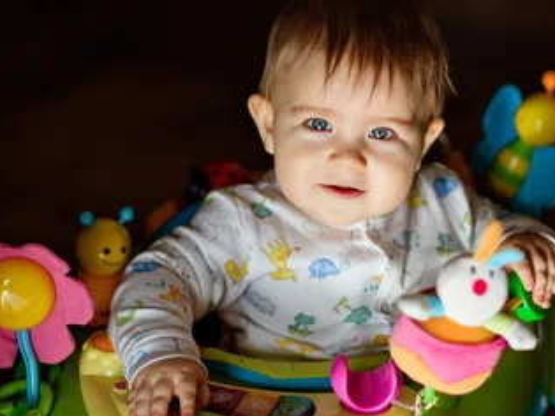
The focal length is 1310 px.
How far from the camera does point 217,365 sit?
1076mm

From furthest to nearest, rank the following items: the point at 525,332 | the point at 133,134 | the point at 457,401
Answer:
the point at 133,134 → the point at 457,401 → the point at 525,332

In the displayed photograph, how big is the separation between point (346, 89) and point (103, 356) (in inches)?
11.6

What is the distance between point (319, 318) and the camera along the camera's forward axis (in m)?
1.17

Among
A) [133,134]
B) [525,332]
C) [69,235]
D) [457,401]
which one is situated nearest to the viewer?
[525,332]

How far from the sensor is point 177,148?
2284mm

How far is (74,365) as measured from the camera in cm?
108

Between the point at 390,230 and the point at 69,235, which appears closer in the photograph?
the point at 390,230

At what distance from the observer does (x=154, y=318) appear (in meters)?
1.04

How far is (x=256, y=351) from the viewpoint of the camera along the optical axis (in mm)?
1168

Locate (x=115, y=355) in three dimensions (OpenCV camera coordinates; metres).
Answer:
(-0.13, 0.12, 1.05)

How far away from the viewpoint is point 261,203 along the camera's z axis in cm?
119

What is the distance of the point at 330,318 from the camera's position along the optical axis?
117cm

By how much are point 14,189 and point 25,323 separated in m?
1.15

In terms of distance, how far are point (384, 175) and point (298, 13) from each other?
0.15 metres

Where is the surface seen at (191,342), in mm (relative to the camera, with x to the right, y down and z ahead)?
(-68, 106, 1033)

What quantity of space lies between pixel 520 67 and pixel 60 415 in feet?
5.80

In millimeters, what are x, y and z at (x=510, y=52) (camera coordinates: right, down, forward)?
(474, -318, 2688)

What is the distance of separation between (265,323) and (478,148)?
1.14ft

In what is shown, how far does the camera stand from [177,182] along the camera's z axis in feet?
7.09

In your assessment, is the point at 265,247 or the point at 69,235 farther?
the point at 69,235

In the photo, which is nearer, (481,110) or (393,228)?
(393,228)

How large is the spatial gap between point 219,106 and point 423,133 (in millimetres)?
1331
